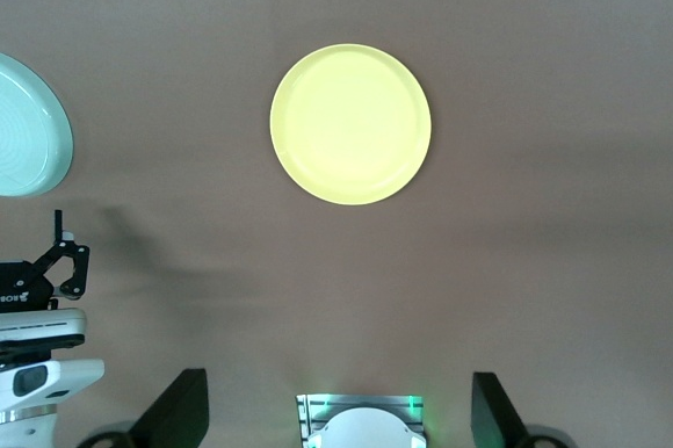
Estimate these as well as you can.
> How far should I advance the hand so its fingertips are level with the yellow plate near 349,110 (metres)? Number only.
0.380
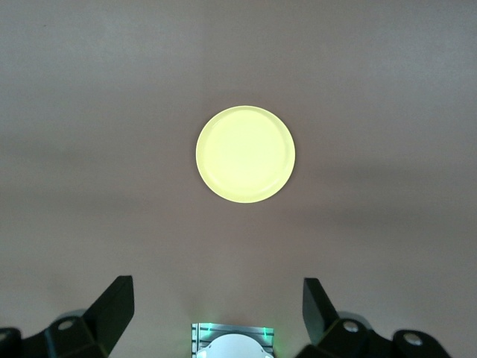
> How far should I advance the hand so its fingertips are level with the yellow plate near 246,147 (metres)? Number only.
0.398
